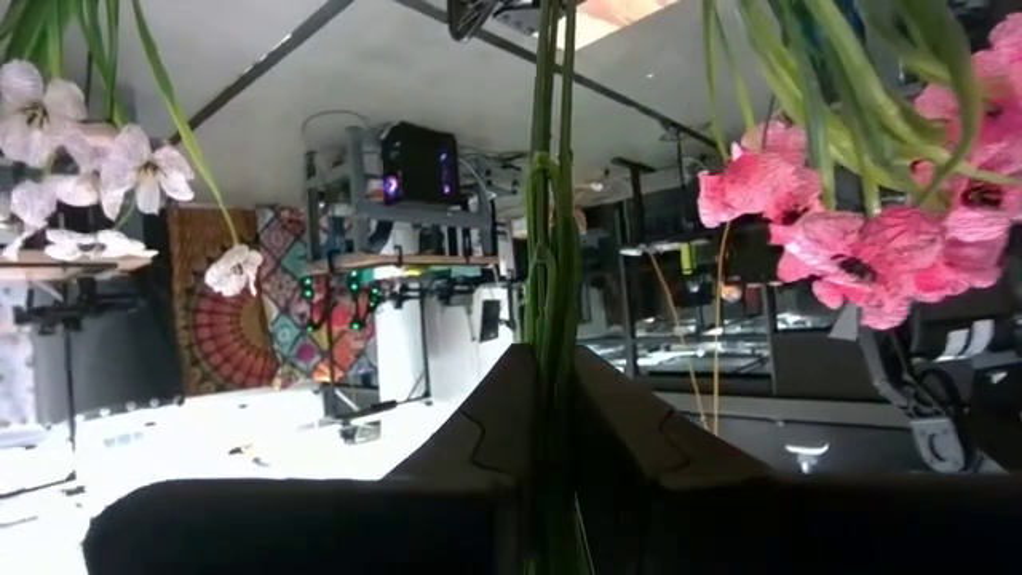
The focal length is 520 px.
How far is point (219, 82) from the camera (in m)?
2.426
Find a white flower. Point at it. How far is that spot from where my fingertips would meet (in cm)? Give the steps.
Where the fingertips would meet: pixel (559, 370), depth ≈ 10.9 cm
White flower: pixel (43, 112), depth ≈ 19.6 cm
Forward = object depth − fingertip depth = 19.6 − 10.9 = 8.7 cm
Right of the fingertips ≈ -18.8 cm
Down from the fingertips ≈ -8.3 cm
Distance = √(forward² + right² + down²) = √(8.7² + (-18.8)² + (-8.3)²) = 22.3 cm
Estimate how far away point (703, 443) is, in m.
0.065
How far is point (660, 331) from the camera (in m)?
4.706
